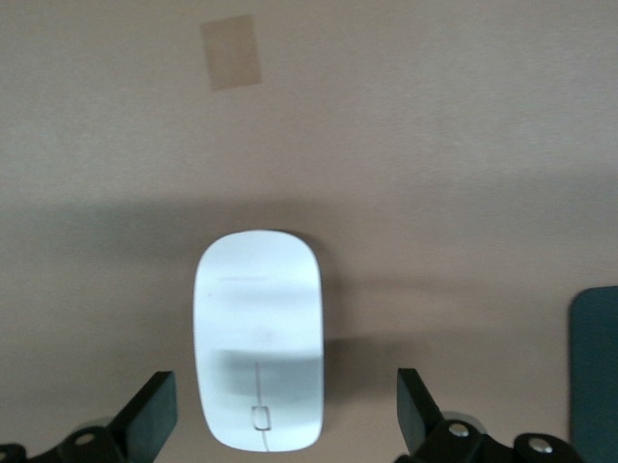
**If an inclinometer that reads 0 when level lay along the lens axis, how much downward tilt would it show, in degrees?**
81°

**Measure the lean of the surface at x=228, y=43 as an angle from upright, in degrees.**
90°

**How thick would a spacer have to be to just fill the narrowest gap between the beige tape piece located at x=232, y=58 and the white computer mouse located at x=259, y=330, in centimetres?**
6.4 cm

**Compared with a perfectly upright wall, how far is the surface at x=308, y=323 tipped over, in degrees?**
84°

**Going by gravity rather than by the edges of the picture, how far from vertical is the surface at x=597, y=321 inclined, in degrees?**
89°

